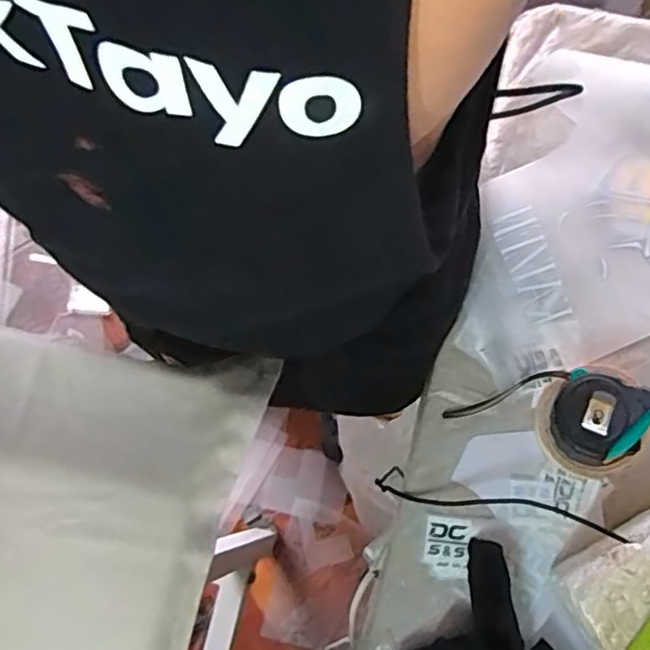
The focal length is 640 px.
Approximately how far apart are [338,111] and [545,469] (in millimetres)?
398

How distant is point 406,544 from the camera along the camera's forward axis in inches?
20.35

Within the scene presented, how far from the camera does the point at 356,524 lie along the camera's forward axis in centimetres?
120.1

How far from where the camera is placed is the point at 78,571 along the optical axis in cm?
42.4

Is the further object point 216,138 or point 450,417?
point 450,417

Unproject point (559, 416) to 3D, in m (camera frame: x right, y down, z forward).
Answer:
(0.181, 0.070, 0.469)

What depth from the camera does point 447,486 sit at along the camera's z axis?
520 mm

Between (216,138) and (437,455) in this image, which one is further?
(437,455)

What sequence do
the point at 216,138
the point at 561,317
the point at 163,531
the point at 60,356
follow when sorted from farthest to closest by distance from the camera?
the point at 561,317 > the point at 60,356 > the point at 163,531 > the point at 216,138

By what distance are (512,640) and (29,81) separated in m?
0.459

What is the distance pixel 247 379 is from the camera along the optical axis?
46.4 centimetres

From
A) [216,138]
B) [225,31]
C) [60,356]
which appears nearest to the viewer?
[225,31]

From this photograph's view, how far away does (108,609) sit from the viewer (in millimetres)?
418

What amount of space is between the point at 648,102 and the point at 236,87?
48.1 cm

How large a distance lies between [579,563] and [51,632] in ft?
1.174

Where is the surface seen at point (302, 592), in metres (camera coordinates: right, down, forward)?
(-0.038, 0.506, 1.197)

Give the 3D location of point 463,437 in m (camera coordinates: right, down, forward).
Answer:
(0.118, 0.096, 0.526)

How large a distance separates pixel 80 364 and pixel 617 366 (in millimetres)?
417

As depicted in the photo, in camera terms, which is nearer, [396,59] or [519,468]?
[396,59]

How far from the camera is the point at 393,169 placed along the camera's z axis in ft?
0.775

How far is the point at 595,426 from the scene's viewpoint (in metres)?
0.455

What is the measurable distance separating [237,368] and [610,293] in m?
0.323

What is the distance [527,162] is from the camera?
1.889 ft
